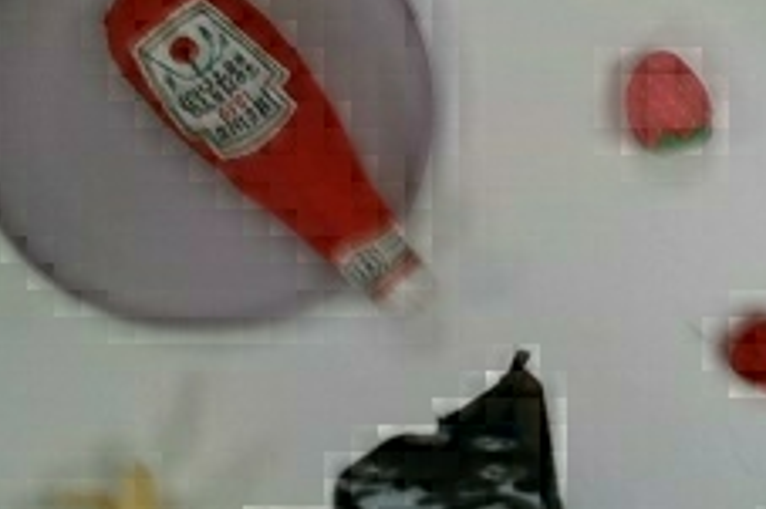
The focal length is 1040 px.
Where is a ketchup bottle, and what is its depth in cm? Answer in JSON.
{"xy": [258, 136], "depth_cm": 51.1}
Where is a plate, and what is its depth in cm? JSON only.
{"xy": [62, 193], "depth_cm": 54.4}
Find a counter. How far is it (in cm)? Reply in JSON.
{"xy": [568, 220], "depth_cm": 55.2}
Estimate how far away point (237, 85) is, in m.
0.51
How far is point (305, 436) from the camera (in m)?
0.55
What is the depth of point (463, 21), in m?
0.55
